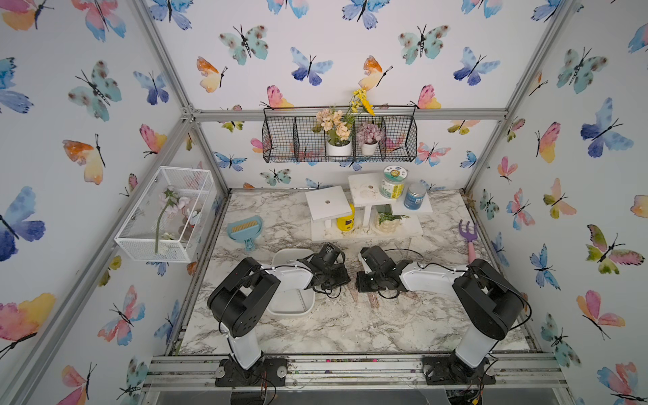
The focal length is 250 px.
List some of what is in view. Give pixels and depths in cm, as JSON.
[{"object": "clear triangle ruler", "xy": [403, 247], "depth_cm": 104.1}, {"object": "yellow can", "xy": [345, 223], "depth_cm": 102.1}, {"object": "teal dustpan brush", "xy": [245, 230], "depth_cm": 107.3}, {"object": "sunflower seed jar", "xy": [392, 187], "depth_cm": 84.5}, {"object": "white tiered display stand", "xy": [362, 213], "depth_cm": 103.0}, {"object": "blue lidded jar", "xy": [415, 192], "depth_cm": 89.4}]
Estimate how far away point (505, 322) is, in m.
0.465
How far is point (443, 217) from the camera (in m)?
1.138
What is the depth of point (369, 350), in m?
0.798
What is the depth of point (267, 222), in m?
1.121
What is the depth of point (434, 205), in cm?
118.4
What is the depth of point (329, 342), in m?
0.811
